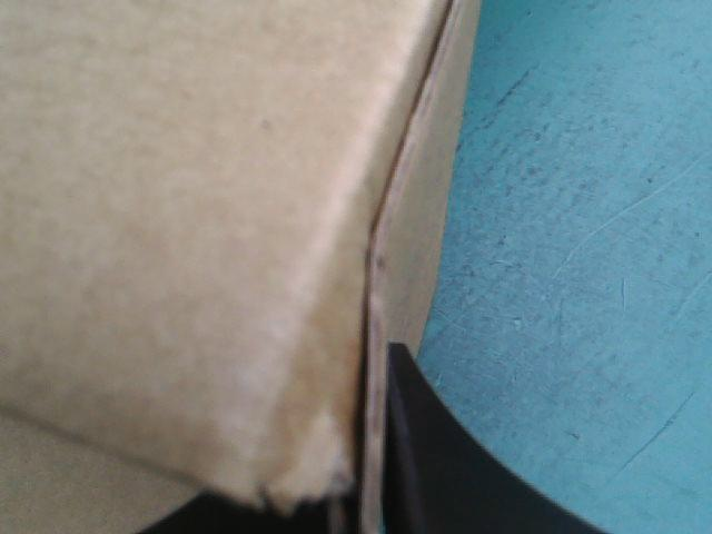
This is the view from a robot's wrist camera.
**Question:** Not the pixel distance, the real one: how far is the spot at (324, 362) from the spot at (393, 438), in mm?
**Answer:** About 17 mm apart.

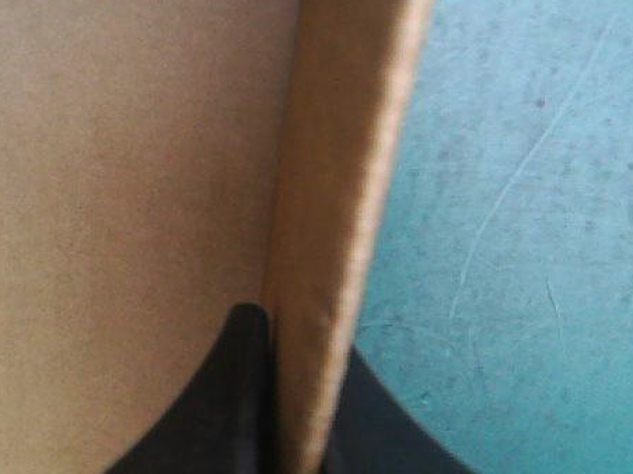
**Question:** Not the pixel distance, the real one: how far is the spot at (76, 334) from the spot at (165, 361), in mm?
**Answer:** About 27 mm apart.

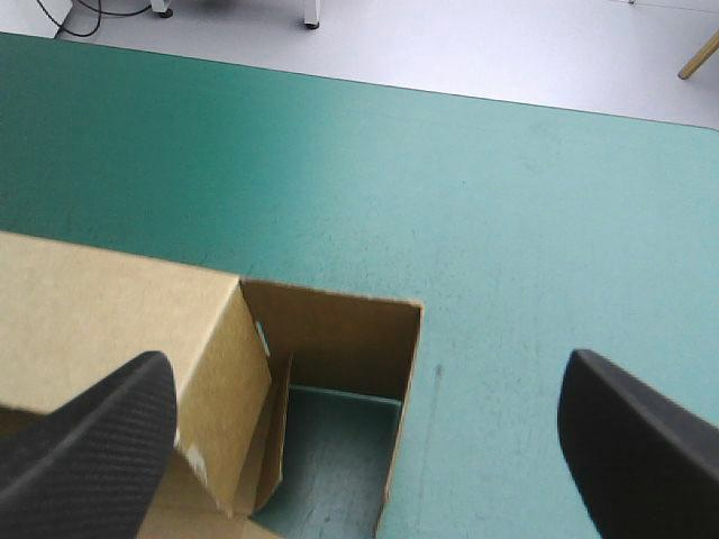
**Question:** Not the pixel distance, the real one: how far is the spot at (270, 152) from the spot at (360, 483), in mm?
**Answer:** About 360 mm apart.

